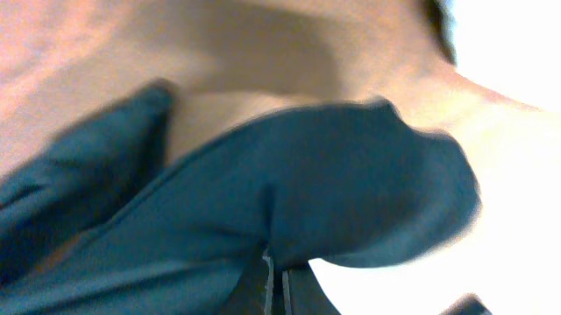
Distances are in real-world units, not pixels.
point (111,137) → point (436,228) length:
290 mm
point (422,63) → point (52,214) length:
328 mm
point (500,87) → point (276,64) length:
184 mm
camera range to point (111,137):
223 mm
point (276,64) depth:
228 mm
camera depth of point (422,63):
236 mm
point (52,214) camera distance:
228 mm
